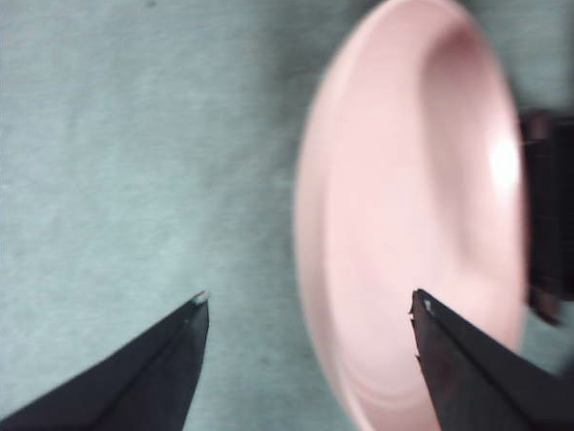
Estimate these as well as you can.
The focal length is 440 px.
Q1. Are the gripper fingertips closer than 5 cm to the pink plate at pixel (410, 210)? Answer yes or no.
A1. no

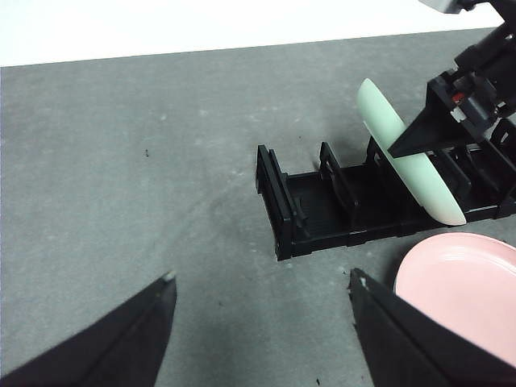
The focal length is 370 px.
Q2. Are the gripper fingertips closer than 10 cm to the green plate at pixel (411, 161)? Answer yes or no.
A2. no

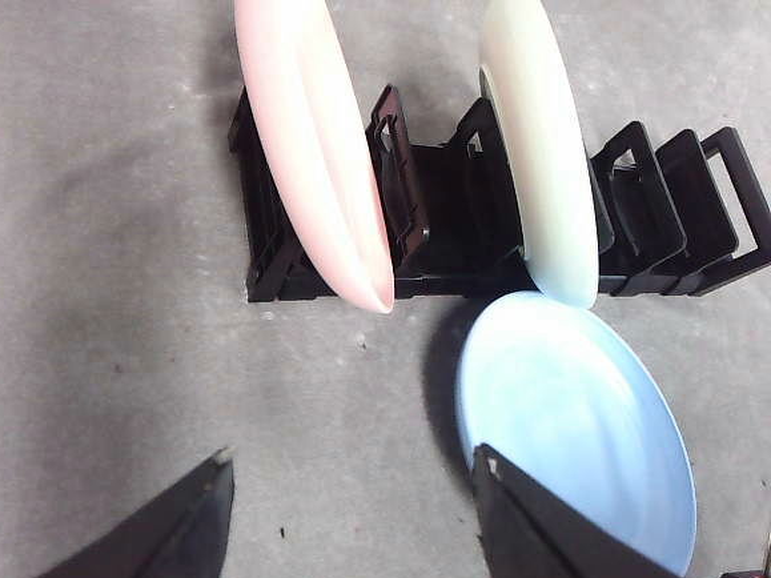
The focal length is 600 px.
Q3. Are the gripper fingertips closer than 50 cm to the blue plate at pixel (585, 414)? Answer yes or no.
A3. yes

